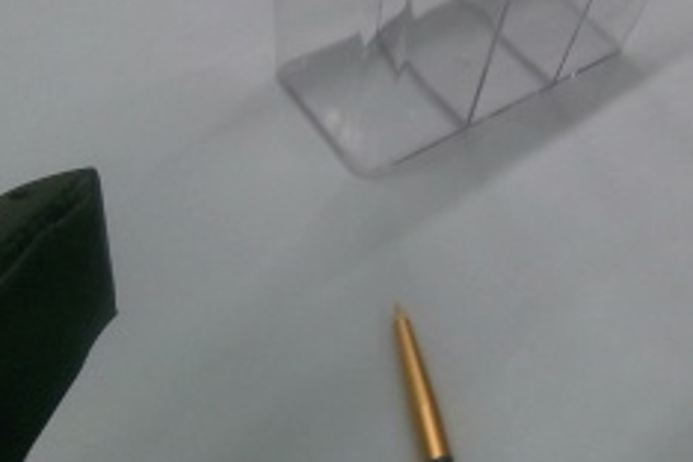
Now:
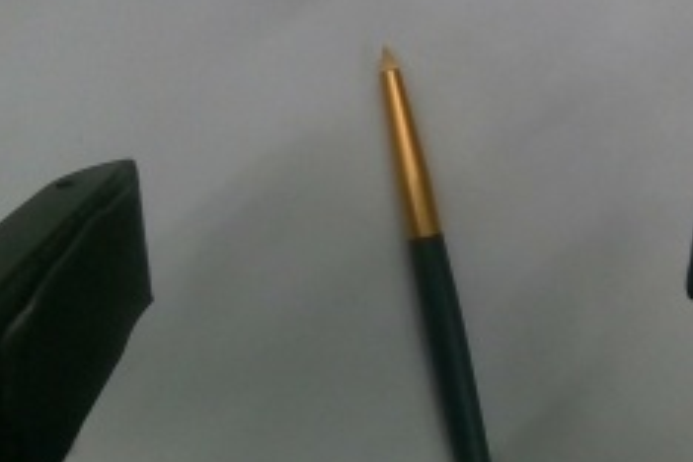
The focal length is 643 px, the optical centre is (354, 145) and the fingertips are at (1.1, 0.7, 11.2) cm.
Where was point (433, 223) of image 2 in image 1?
[444, 447]
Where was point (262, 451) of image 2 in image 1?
out of view
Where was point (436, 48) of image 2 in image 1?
[439, 308]
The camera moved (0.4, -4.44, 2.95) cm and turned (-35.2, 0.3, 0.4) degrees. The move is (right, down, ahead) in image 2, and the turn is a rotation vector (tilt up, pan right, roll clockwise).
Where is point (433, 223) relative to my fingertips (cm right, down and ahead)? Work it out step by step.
In image 1: (444, 447)
Lens distortion: small
Corrected for the turn = (444, 447) rotated by (35.2, -0.3, -0.4) degrees = (434, 31)
Parallax in y = 31 - 223 = -192 px
Pixels from centre = 31 - 145 = -114 px
Depth = (focal length · move down - pixels from centre · move ahead) / parallax = (643 · (-4.44) - (-114) · 2.95) / (-192) = (-2854.92 - (-336.3)) / (-192) = -2518.62 / (-192) = 13.1 cm
Right of the camera = (x - centre x) · depth / focal length = (433 - 354) · 13.1 / 643 = 1.6 cm
Down from the camera = (y - centre y) · depth / focal length = (223 - 145) · 13.1 / 643 = 1.6 cm
From the fingertips = (right, down, depth) - fingertips = (1.6, 1.6, 13.1) - (1.1, 0.7, 11.2) = (0.5, 0.9, 1.9) cm
Between the fingers? maybe
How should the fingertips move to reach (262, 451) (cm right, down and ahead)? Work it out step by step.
In image 1: out of view, so can't triangulate
Depth ≈ 13.0 cm
Right of the camera = (x - centre x) · depth / focal length = (262 - 354) · 13.0 / 643 = -1.9 cm
Down from the camera = (y - centre y) · depth / focal length = (451 - 145) · 13.0 / 643 = 6.2 cm
From the fingertips = (right, down, depth) - fingertips = (-1.9, 6.2, 13.0) - (1.1, 0.7, 11.2) = (-3.0, 5.5, 1.8) cm
Between the fingers? no
